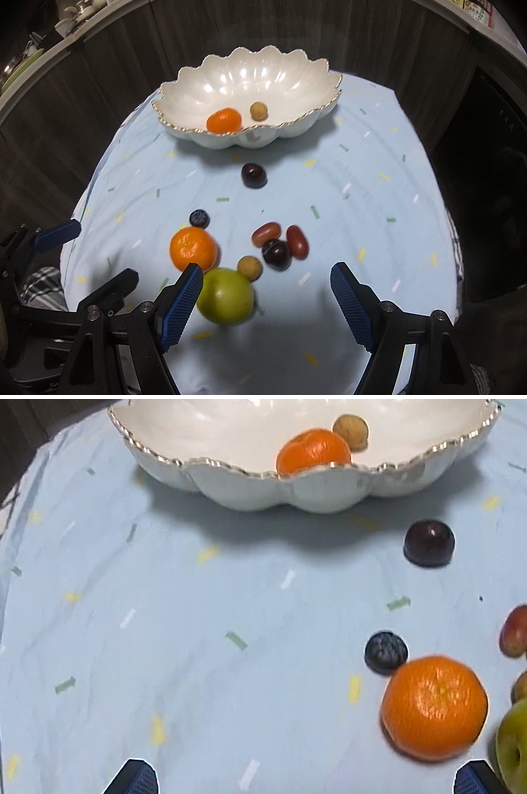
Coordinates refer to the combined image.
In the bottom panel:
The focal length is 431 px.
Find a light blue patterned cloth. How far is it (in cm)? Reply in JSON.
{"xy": [170, 664], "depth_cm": 21.6}
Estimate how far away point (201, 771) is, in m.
0.187
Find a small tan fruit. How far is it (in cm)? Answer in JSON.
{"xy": [352, 431], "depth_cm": 27.6}
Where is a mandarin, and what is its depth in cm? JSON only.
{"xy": [312, 450], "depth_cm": 23.8}
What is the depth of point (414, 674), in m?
0.173
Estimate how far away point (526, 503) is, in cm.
26.3
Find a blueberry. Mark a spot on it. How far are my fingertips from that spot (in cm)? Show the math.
Where the fingertips would meet: pixel (304, 762), depth ≈ 13.1 cm
Blueberry: pixel (386, 652), depth ≈ 20.1 cm
Forward = object depth - fingertip depth = 20.1 - 13.1 = 7.0 cm
Right of the fingertips ≈ 3.9 cm
Down from the fingertips ≈ -3.4 cm
Straight-line distance = √(forward² + right² + down²) = √(7.0² + 3.9² + (-3.4)²) = 8.7 cm
